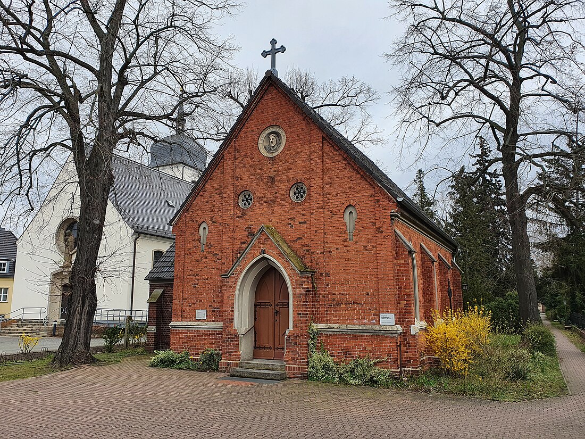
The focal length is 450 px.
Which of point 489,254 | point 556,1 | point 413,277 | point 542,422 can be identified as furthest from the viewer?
point 489,254

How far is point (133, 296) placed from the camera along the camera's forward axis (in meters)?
28.6

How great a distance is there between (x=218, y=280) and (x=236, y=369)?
287 centimetres

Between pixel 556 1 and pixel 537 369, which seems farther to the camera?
pixel 556 1

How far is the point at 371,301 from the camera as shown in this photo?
11.5 meters

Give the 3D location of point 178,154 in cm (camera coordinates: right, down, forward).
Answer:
(-1157, -661, 4612)

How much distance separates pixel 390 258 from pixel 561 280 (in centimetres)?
2799

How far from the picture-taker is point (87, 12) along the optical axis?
14.1 meters

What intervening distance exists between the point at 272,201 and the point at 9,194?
7.33 metres

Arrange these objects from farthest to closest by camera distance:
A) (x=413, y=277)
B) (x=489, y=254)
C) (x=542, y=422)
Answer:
(x=489, y=254) > (x=413, y=277) > (x=542, y=422)

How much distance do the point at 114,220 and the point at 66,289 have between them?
5423 millimetres

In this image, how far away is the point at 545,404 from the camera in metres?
9.27

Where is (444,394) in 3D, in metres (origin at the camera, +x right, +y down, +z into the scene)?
(3.34, 3.85, 9.95)

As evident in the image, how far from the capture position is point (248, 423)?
7578mm

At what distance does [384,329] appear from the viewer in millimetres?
11133

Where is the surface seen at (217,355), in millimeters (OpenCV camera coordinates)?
(-2228, 4031, 13398)

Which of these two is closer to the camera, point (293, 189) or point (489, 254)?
point (293, 189)

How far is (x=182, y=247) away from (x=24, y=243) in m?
24.8

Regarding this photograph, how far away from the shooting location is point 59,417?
7.96 metres

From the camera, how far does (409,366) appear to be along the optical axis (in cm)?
1105

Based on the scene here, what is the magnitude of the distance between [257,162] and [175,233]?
150 inches

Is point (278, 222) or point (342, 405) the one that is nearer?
point (342, 405)

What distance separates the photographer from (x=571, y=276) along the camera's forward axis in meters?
32.4
